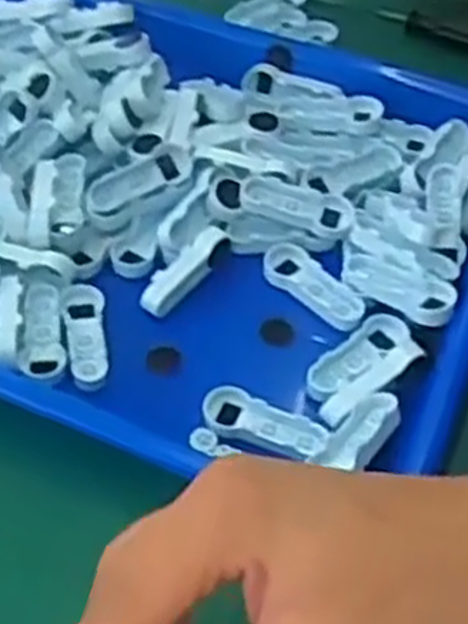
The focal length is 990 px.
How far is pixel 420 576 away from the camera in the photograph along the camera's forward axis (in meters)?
0.250

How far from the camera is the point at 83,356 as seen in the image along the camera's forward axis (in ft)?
1.341

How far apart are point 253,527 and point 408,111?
0.297 m

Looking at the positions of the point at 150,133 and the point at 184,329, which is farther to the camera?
the point at 150,133

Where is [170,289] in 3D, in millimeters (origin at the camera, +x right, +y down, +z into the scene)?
(-27, -9, 422)

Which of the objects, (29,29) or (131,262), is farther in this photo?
(29,29)

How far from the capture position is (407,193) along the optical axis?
1.494 ft

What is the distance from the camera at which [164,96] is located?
483 mm

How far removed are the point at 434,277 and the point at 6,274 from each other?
0.182m

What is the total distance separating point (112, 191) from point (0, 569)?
0.169 metres

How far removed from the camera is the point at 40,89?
1.501ft

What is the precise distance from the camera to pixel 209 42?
0.515 metres

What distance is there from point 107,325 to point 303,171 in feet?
0.392

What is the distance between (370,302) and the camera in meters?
0.427

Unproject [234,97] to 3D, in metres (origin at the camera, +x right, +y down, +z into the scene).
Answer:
(0.000, -0.103, 0.482)

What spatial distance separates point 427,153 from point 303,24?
0.395ft

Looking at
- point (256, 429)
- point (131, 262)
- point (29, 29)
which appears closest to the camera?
point (256, 429)

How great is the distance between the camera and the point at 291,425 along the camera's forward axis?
1.291 ft

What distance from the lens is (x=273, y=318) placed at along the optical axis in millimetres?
433

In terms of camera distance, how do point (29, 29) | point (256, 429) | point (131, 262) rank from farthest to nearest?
point (29, 29) > point (131, 262) > point (256, 429)

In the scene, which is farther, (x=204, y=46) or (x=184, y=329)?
(x=204, y=46)

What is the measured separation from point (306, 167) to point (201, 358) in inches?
4.37

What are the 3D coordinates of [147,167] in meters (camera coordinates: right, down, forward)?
(-0.039, -0.066, 0.450)
